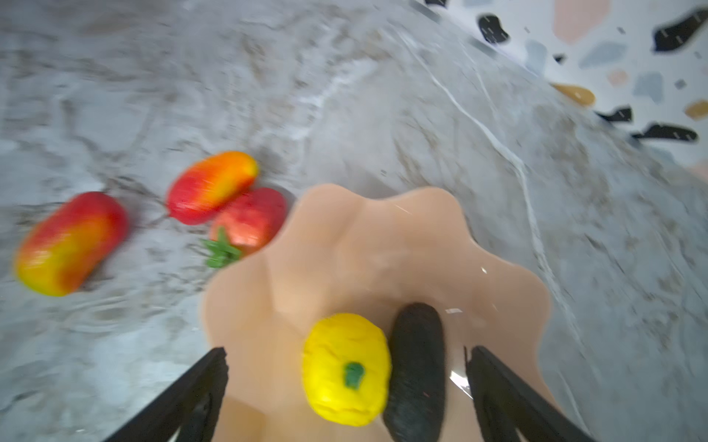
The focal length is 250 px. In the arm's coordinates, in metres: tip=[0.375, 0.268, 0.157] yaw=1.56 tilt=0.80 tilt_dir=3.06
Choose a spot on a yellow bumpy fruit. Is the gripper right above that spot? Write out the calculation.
Yellow bumpy fruit: pixel (345, 353)
Spot straight below the gripper: (341, 340)
Gap right in the image ≈ 0.002 m
Gap up in the image ≈ -0.007 m
Image right, in the arm's axes = (cos(yaw), sin(yaw)) = (cos(1.56), sin(1.56)) = (0.011, 1.000)
Image up, in the arm's axes = (-sin(yaw), cos(yaw)) = (-1.000, 0.011)
Move = gap right * image right + gap up * image up = 0.002 * (0.011, 1.000) + (-0.007) * (-1.000, 0.011) = (0.007, 0.002) m
Target = tip + move = (0.375, 0.268) + (0.007, 0.002) = (0.382, 0.270) m
Length of the move = sqrt(0.007^2 + 0.002^2) = 0.007 m
Lined up (within 0.02 m)? 0.007 < 0.02, so yes
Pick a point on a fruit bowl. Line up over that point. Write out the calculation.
Fruit bowl: pixel (357, 255)
Spot straight below the gripper: (341, 340)
Gap right in the image ≈ 0.014 m
Gap up in the image ≈ 0.062 m
Image right, in the arm's axes = (cos(yaw), sin(yaw)) = (cos(1.56), sin(1.56)) = (0.011, 1.000)
Image up, in the arm's axes = (-sin(yaw), cos(yaw)) = (-1.000, 0.011)
Move = gap right * image right + gap up * image up = 0.014 * (0.011, 1.000) + 0.062 * (-1.000, 0.011) = (-0.062, 0.015) m
Target = tip + move = (0.375, 0.268) + (-0.062, 0.015) = (0.313, 0.283) m
Length of the move = sqrt((-0.062)^2 + 0.015^2) = 0.064 m
Lined up already (within 0.02 m)? 0.064 >= 0.02, so no
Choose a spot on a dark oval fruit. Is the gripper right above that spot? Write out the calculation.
Dark oval fruit: pixel (414, 413)
Spot straight below the gripper: (341, 340)
Gap right in the image ≈ 0.050 m
Gap up in the image ≈ -0.043 m
Image right, in the arm's axes = (cos(yaw), sin(yaw)) = (cos(1.56), sin(1.56)) = (0.011, 1.000)
Image up, in the arm's axes = (-sin(yaw), cos(yaw)) = (-1.000, 0.011)
Move = gap right * image right + gap up * image up = 0.050 * (0.011, 1.000) + (-0.043) * (-1.000, 0.011) = (0.044, 0.050) m
Target = tip + move = (0.375, 0.268) + (0.044, 0.050) = (0.419, 0.318) m
Length of the move = sqrt(0.044^2 + 0.050^2) = 0.067 m
Lined up (within 0.02 m)? 0.067 >= 0.02, so no
